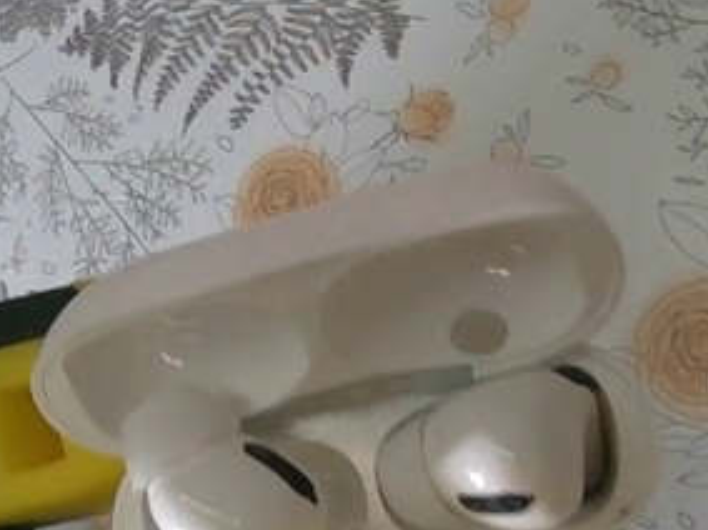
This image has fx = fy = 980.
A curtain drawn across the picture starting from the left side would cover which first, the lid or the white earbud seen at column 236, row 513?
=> the white earbud
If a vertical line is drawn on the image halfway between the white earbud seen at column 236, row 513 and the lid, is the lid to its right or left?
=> right
